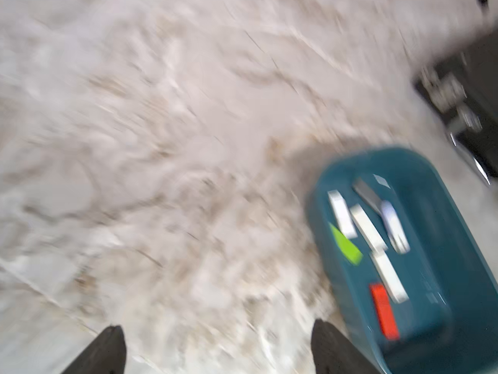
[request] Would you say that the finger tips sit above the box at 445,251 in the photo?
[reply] no
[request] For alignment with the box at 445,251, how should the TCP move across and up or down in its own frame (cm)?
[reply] 27.2 cm right; 11.3 cm down
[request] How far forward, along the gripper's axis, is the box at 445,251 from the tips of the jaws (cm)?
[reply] about 18.3 cm
